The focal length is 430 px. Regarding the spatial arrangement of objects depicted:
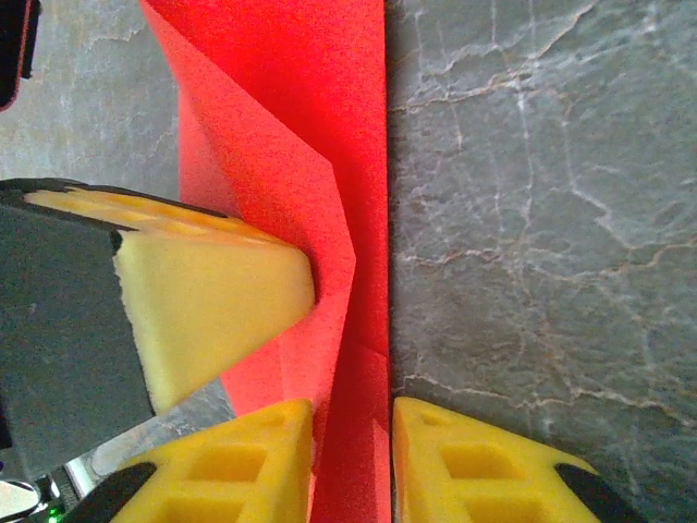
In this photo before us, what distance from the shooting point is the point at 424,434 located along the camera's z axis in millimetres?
73

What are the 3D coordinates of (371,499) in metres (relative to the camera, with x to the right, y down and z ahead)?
(0.004, 0.057, 0.100)

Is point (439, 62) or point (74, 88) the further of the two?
point (74, 88)

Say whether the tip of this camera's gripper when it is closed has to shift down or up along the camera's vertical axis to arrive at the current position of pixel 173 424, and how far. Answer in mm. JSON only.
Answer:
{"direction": "down", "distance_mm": 38}

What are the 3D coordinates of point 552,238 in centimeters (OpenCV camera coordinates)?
(3.3, -0.3, 6.9)

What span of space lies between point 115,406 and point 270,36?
9.0cm

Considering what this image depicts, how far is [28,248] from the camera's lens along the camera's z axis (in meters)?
0.076

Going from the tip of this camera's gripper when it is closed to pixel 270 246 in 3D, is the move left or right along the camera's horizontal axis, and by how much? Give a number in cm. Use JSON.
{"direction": "left", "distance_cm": 1.8}

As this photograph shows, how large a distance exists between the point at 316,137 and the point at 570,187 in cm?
5.5

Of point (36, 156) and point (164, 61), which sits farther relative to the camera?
point (36, 156)

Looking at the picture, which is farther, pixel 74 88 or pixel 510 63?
pixel 74 88

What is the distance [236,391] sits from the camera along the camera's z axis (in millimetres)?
136

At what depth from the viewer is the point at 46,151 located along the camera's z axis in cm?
29.0

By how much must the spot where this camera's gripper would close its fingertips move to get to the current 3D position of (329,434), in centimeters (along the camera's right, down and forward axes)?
(-0.6, 0.8, 1.2)

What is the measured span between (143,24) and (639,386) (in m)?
0.195

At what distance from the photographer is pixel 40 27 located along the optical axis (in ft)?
0.869

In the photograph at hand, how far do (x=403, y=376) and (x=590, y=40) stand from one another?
0.071 m

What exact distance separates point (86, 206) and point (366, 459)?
3.36 inches

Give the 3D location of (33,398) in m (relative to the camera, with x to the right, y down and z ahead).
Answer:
(-0.061, 0.027, 0.081)

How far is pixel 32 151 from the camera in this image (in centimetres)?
31.8

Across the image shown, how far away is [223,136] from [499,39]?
0.230 ft

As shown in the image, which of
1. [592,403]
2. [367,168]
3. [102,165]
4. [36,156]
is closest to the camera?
[592,403]

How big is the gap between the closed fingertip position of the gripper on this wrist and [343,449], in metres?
0.015

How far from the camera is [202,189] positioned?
0.463ft

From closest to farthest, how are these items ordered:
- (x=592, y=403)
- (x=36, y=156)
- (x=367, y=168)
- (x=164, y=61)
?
(x=592, y=403) < (x=367, y=168) < (x=164, y=61) < (x=36, y=156)

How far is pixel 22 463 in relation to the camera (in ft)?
0.274

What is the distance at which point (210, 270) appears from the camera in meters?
0.083
